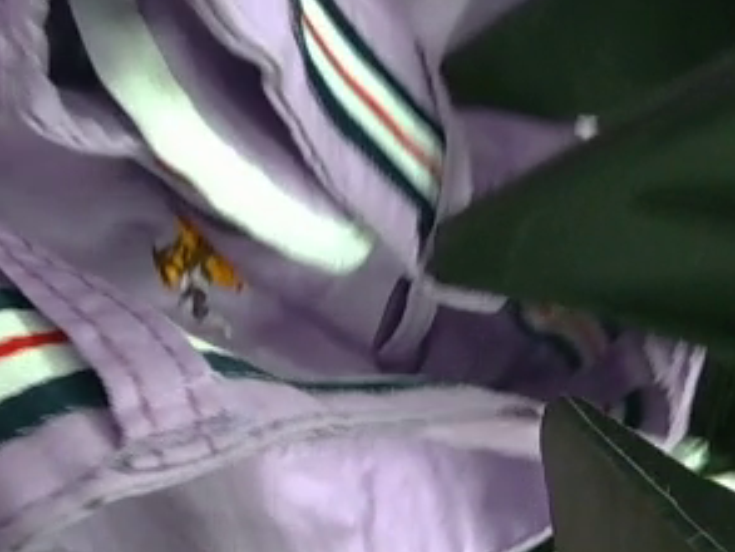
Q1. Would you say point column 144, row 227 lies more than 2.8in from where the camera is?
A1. yes

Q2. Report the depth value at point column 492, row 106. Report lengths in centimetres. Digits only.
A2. 22.7

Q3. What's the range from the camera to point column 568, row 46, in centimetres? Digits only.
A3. 21.8

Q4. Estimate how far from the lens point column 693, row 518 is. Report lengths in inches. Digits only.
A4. 3.7

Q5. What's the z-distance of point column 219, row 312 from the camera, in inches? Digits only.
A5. 6.6

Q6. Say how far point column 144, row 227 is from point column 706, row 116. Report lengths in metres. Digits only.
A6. 0.086

